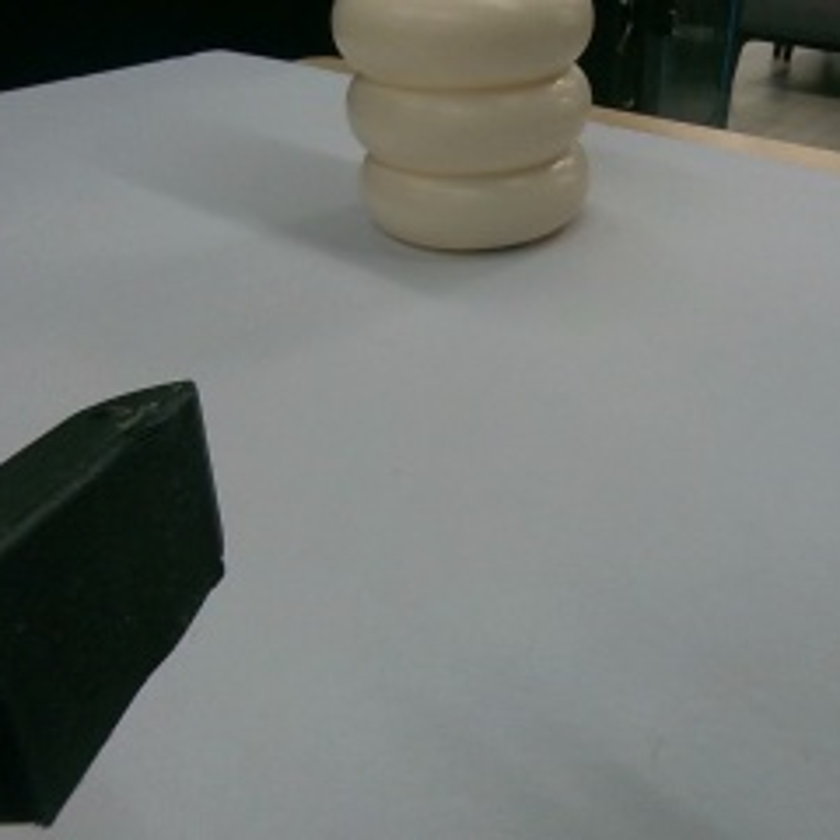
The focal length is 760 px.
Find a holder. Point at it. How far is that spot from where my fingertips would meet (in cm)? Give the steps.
Where the fingertips would meet: at (597, 464), depth ≈ 11.2 cm
Holder: at (467, 117), depth ≈ 28.9 cm
Forward = object depth − fingertip depth = 28.9 − 11.2 = 17.7 cm
Right of the fingertips ≈ -3.6 cm
Down from the fingertips ≈ -12.2 cm
Total distance = √(forward² + right² + down²) = √(17.7² + (-3.6)² + (-12.2)²) = 21.8 cm
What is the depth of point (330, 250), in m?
0.33
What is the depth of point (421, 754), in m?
0.15
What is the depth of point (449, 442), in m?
0.22
